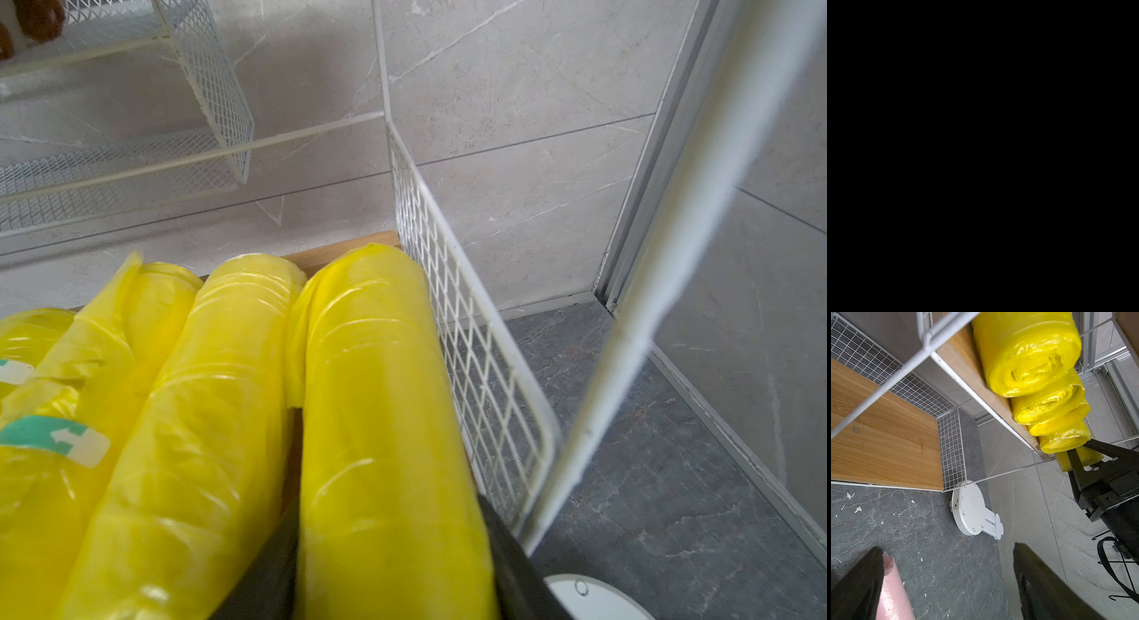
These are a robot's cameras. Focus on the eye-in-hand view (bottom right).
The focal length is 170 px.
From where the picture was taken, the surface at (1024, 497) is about 697 mm away.
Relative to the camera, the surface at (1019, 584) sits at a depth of 96 mm.
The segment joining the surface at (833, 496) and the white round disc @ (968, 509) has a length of 281 mm.
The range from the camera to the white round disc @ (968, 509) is 424 mm.
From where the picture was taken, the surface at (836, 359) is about 244 mm away.
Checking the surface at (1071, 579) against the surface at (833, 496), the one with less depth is the surface at (833, 496).
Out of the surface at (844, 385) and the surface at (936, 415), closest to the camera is the surface at (844, 385).
